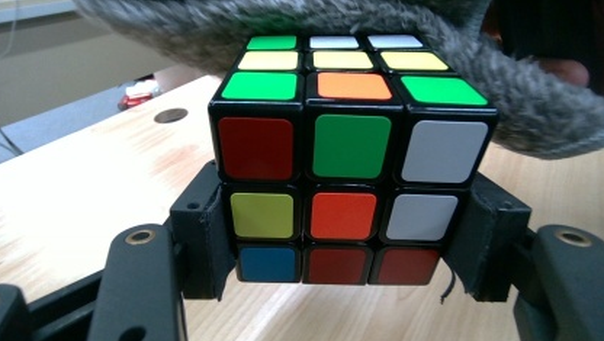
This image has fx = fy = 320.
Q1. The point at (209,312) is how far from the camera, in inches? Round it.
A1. Around 8 inches.

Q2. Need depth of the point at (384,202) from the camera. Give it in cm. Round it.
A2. Somewhere near 8 centimetres.

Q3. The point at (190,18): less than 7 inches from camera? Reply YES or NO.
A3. YES.

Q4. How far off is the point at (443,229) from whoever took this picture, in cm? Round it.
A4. I'd estimate 9 centimetres.

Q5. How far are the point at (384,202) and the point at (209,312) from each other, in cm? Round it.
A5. Straight line: 18 centimetres.

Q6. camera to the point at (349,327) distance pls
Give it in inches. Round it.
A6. I'd say 8 inches.

